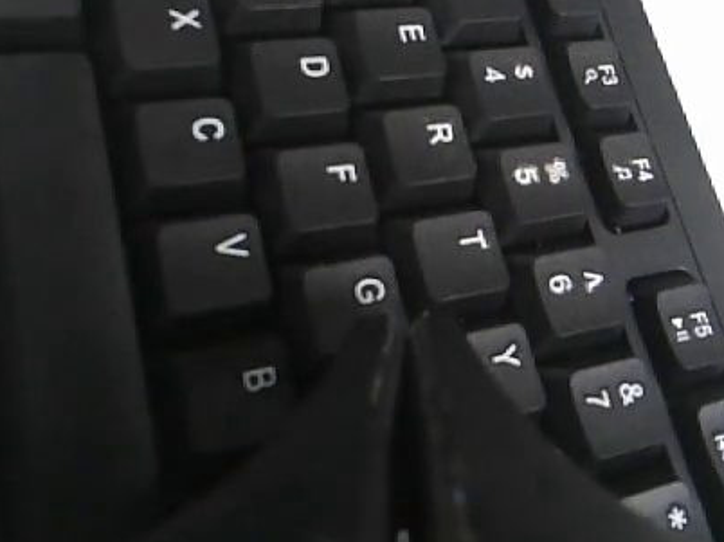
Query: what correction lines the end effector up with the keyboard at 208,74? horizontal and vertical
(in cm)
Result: 2.9 to the left, then 4.1 up
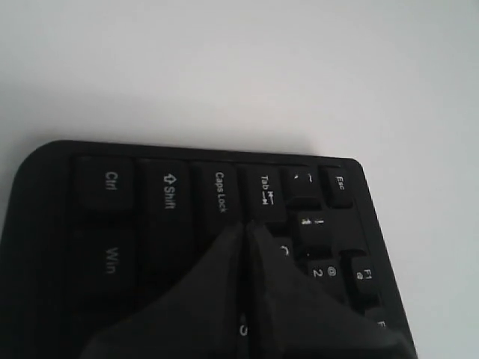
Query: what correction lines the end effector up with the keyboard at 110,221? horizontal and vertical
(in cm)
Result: 4.1 to the left, then 1.7 up
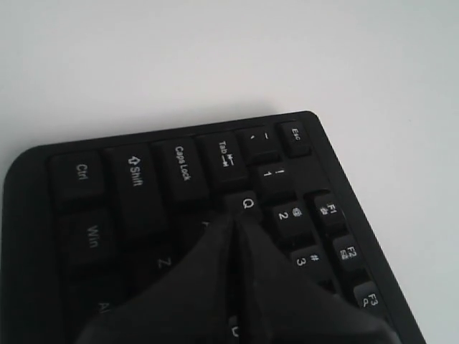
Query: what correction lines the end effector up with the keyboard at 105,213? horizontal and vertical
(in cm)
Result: 4.5 to the left, then 1.1 up
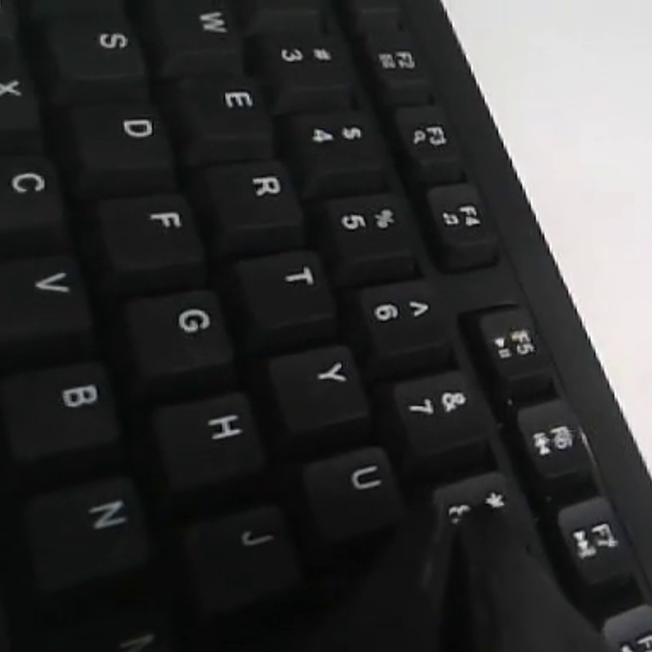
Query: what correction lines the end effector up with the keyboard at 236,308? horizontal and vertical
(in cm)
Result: 3.5 to the left, then 3.5 up
